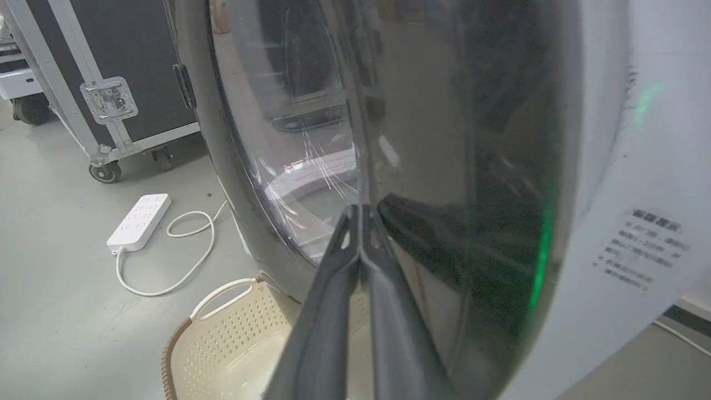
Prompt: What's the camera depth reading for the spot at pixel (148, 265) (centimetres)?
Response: 71.3

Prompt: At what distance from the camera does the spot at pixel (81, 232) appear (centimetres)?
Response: 80.9

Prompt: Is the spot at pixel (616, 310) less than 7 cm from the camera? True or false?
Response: False

